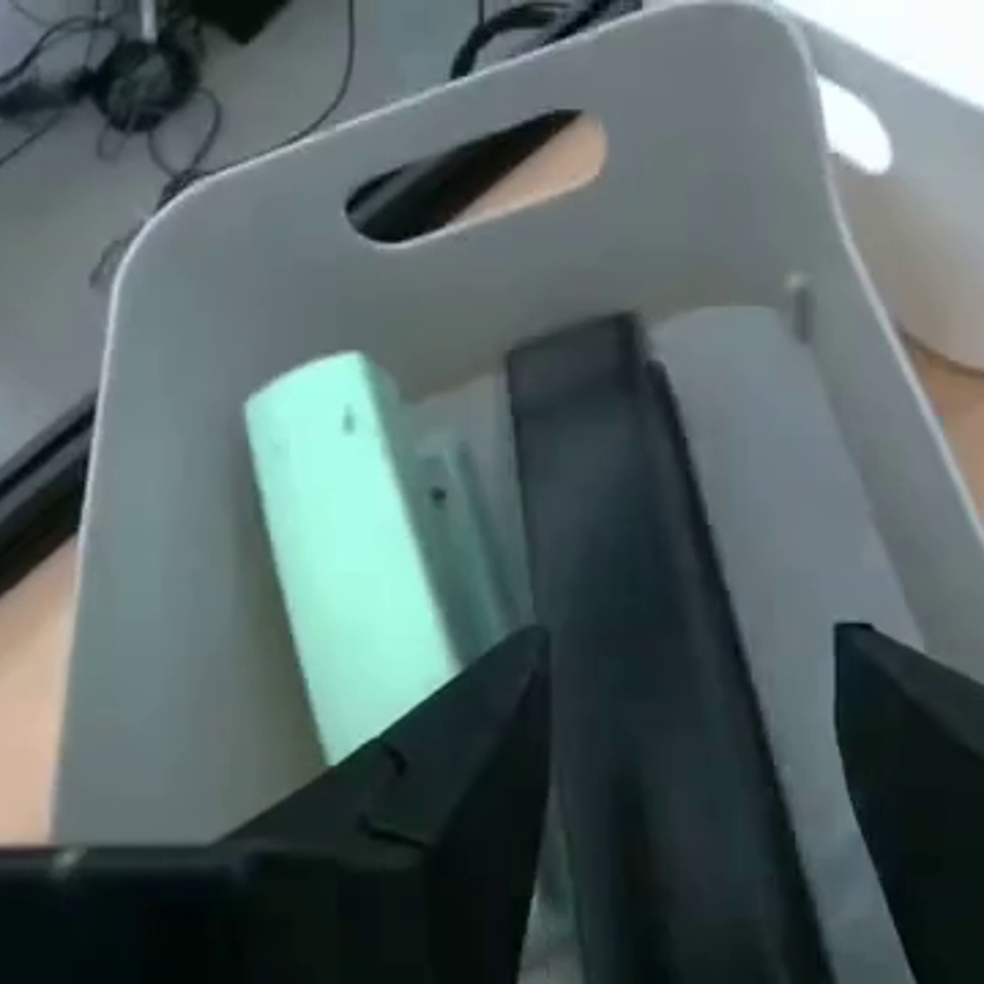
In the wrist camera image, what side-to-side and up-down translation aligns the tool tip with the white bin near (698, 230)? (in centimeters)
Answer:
right 1.1; up 4.4
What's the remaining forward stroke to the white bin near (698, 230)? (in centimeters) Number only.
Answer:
11.8
